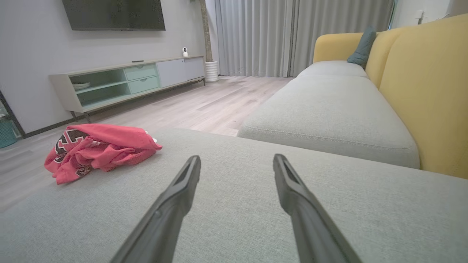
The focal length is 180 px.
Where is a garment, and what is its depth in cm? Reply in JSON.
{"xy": [97, 149], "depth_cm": 37.1}
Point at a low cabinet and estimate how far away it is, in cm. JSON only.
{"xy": [124, 82], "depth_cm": 201.1}
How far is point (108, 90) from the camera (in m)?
2.03
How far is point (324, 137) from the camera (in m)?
0.55
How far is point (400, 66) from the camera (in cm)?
85.7
